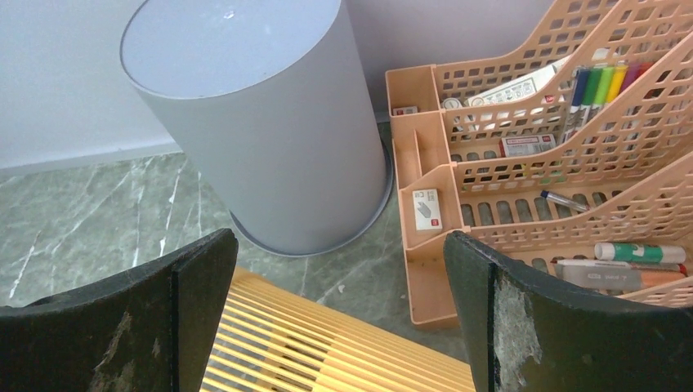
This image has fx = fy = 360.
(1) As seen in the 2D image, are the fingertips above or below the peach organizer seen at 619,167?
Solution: below
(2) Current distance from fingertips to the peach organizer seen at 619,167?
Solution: 41.5cm
